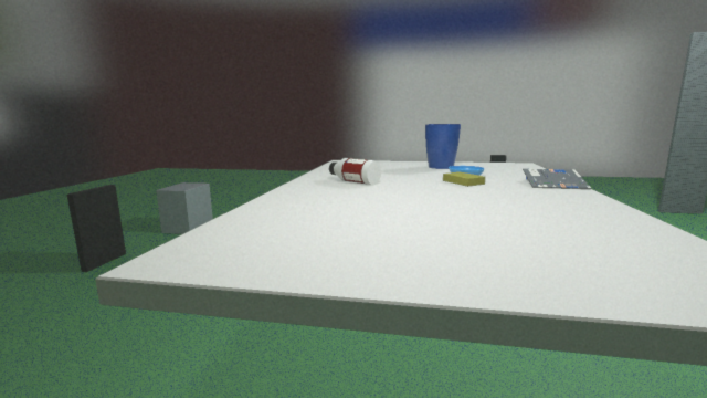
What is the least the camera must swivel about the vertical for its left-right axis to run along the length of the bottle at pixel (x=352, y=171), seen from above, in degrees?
39
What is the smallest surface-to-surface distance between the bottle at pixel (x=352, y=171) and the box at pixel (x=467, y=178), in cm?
14
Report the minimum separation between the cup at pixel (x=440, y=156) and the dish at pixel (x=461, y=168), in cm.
7
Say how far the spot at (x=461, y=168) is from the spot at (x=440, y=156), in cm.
9
